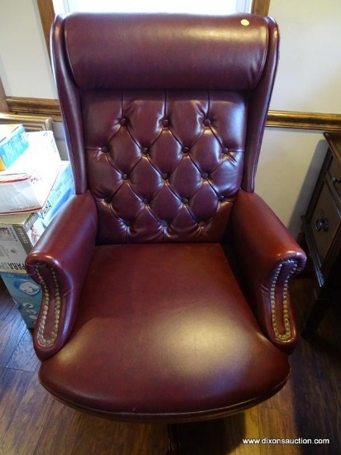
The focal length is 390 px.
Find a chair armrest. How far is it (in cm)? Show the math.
Pixel: (62, 271)
Endpoints: (42, 359), (79, 195)
Span in the image = √((79 − 42)² + (359 − 195)²) = 168 px
Physical span ≈ 37.5 cm
Depth = focal length × physical span ÷ span in the image = 390 × 37.5 ÷ 168 = 87.1 cm
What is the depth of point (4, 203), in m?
1.009
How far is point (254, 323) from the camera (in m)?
0.884
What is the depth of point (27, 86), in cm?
125.3
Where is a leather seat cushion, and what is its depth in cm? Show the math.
Pixel: (164, 337)
Endpoints: (72, 335), (285, 355)
Span in the image = √((285 − 72)² + (355 − 335)²) = 214 px
Physical span ≈ 46.6 cm
Depth = focal length × physical span ÷ span in the image = 390 × 46.6 ÷ 214 = 84.9 cm
